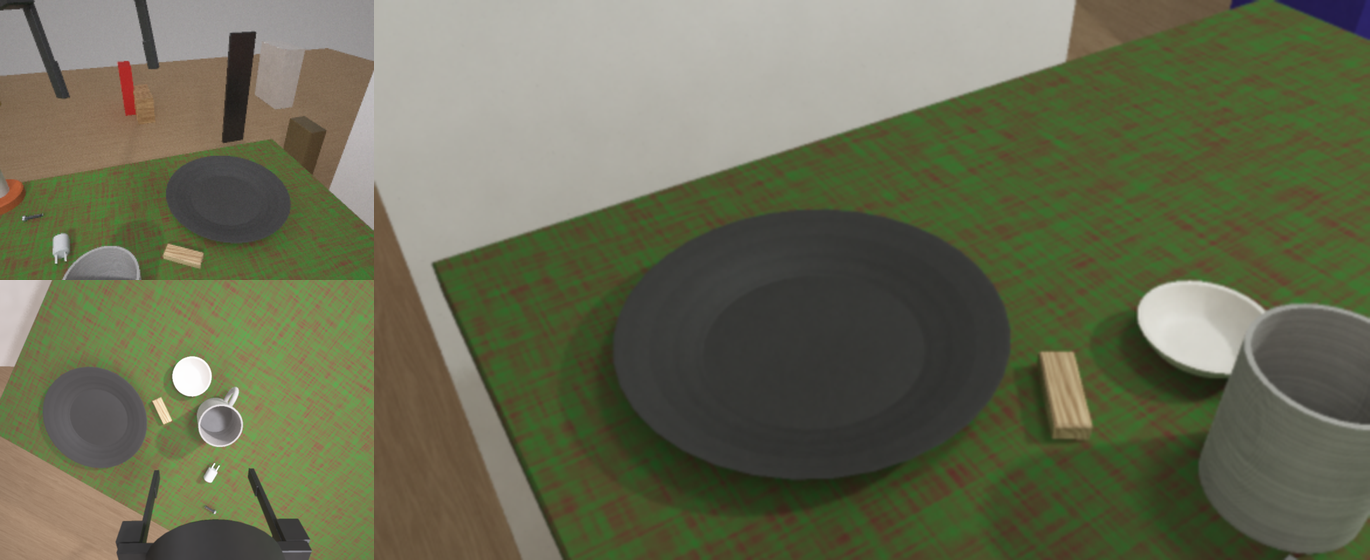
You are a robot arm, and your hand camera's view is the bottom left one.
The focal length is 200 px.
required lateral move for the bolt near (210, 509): right
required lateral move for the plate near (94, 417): left
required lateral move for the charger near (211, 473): right
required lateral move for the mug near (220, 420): right
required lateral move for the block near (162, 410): left
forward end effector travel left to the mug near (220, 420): 29 cm
